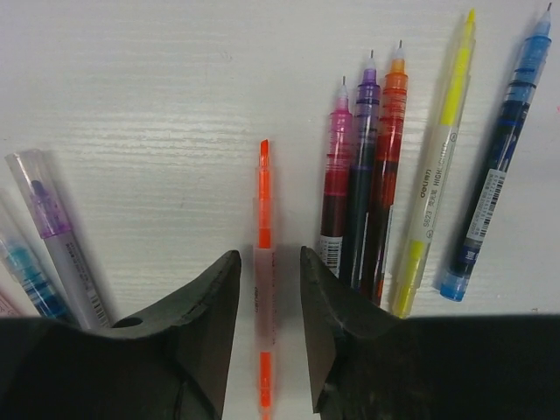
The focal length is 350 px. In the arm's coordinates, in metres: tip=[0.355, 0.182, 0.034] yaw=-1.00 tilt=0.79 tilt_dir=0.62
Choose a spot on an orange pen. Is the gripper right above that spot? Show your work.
Orange pen: at (265, 330)
Where the gripper would land: (270, 255)
Offset right in the picture ≈ -0.003 m
Offset up in the picture ≈ -0.036 m
Picture right, in the arm's axes = (cos(yaw), sin(yaw)) = (cos(-1.00), sin(-1.00)) = (0.540, -0.841)
Picture up, in the arm's axes = (-sin(yaw), cos(yaw)) = (0.841, 0.540)
Move = offset right × picture right + offset up × picture up = -0.003 × (0.540, -0.841) + (-0.036) × (0.841, 0.540) = (-0.032, -0.017) m
New position = tip + move = (0.355, 0.182) + (-0.032, -0.017) = (0.323, 0.165) m
Distance to move = √((-0.032)² + (-0.017)²) = 0.036 m
Lined up (within 0.02 m)? 0.036 ≥ 0.02, so no
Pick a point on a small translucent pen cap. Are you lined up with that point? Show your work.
Small translucent pen cap: at (28, 166)
Where the gripper would land: (270, 255)
Offset right in the picture ≈ -0.106 m
Offset up in the picture ≈ 0.041 m
Picture right, in the arm's axes = (cos(yaw), sin(yaw)) = (cos(-1.00), sin(-1.00)) = (0.540, -0.841)
Picture up, in the arm's axes = (-sin(yaw), cos(yaw)) = (0.841, 0.540)
Move = offset right × picture right + offset up × picture up = -0.106 × (0.540, -0.841) + 0.041 × (0.841, 0.540) = (-0.023, 0.111) m
New position = tip + move = (0.355, 0.182) + (-0.023, 0.111) = (0.332, 0.293) m
Distance to move = √((-0.023)² + 0.111²) = 0.113 m
Lined up (within 0.02 m)? 0.113 ≥ 0.02, so no
